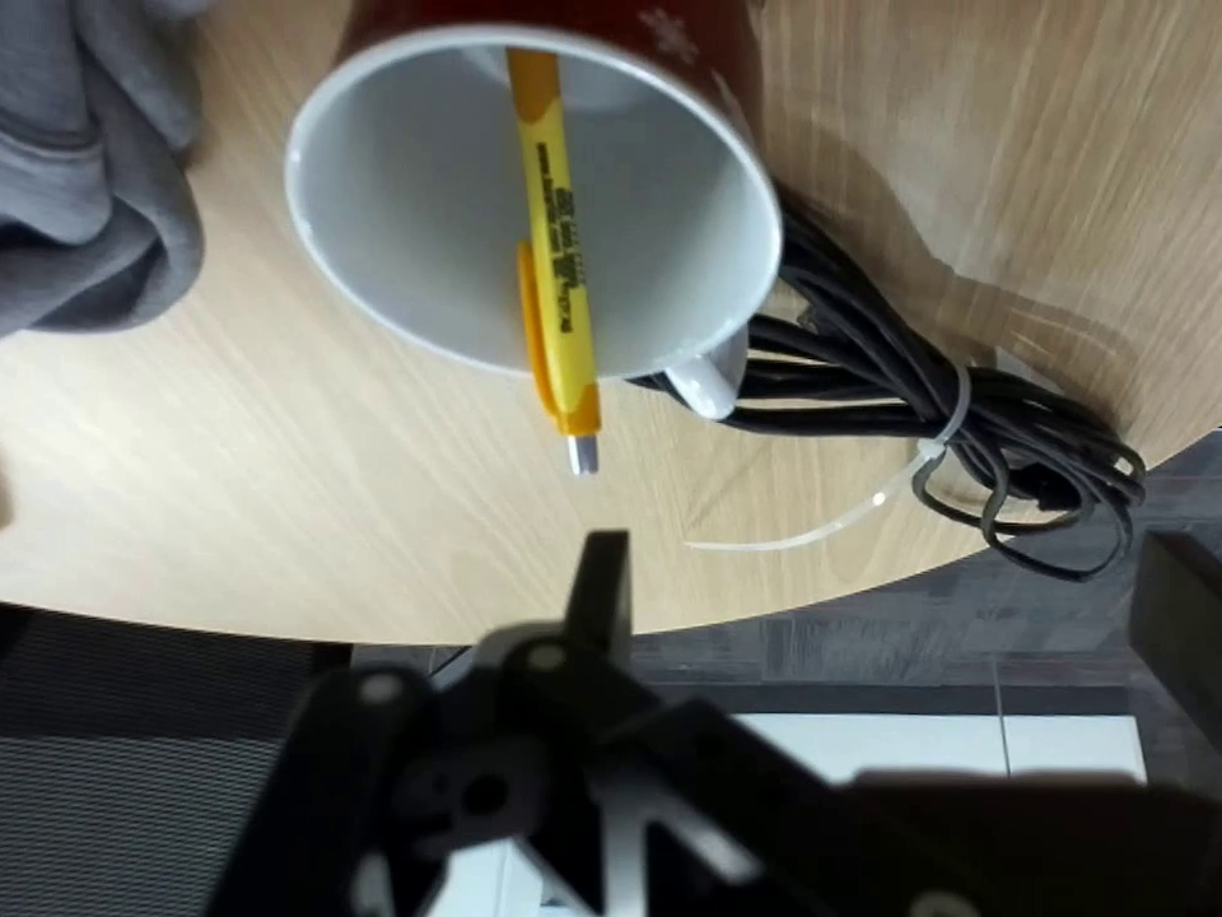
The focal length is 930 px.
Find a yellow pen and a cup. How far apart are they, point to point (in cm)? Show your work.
Yellow pen: pixel (558, 242), depth ≈ 20.0 cm
Cup: pixel (423, 215), depth ≈ 20.1 cm
Difference in the image plane ≈ 3.0 cm
Depth difference = 20.1 − 20.0 = 0.1 cm
Total distance = √(difference in the image plane² + depth difference²) = √(3.0² + 0.1²) = 3.0 cm
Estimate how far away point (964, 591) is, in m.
2.49
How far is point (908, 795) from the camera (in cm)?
9.5
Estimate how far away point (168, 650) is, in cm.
114.2
